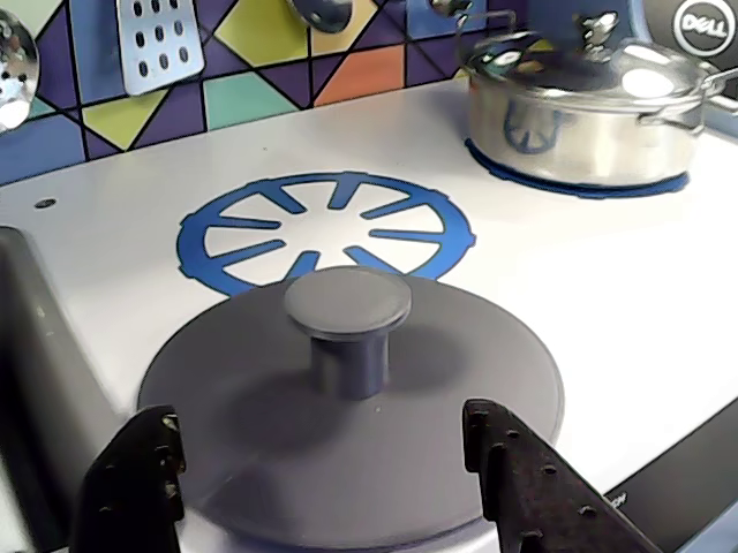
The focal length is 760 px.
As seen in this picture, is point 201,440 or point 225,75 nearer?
point 201,440

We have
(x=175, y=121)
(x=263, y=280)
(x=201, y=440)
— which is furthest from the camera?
(x=175, y=121)

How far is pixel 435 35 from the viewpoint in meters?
0.384

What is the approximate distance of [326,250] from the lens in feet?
0.749

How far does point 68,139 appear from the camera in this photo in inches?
11.56

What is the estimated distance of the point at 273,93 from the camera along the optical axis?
1.125 ft

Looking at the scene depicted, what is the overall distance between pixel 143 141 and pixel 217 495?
21.5cm

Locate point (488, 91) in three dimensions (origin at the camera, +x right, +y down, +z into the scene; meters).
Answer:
(0.034, -0.066, 0.272)

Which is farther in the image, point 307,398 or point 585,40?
point 585,40

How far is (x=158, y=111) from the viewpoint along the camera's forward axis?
0.311 metres

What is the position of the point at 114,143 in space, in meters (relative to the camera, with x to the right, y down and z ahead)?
(-0.116, -0.053, 0.305)

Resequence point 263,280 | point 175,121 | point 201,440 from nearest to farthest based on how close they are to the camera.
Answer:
point 201,440
point 263,280
point 175,121

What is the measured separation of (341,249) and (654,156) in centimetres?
11.6

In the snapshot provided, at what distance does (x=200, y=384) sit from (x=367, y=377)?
0.038 metres

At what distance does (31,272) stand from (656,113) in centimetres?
20.5

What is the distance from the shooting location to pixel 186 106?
31.8 centimetres

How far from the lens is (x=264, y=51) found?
33.0 centimetres

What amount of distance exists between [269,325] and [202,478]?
0.170 feet

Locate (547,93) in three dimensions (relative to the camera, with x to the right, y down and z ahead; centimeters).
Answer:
(5.1, -6.0, 25.3)

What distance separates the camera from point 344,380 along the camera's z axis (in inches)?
6.10

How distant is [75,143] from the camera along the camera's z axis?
0.296 meters

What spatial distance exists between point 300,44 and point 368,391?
0.226 m

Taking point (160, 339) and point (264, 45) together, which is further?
point (264, 45)
